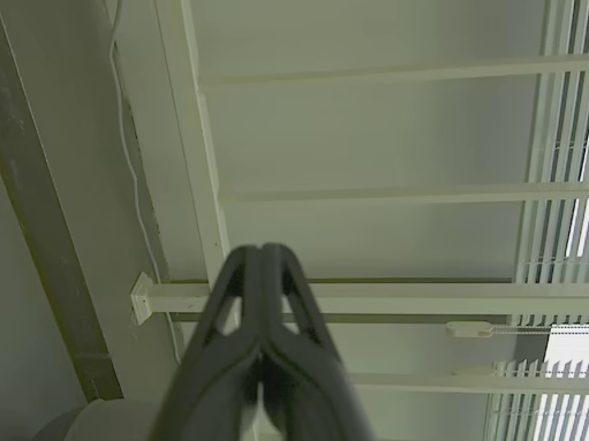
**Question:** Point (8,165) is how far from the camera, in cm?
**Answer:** Around 70.7 centimetres

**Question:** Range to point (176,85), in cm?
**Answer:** Around 77.2 centimetres

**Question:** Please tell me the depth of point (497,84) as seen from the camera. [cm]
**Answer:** Around 94.2 centimetres

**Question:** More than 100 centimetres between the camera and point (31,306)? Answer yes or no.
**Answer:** No

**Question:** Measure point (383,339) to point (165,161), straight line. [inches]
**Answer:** Around 23.2 inches

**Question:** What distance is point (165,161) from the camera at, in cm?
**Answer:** Around 107.2 centimetres

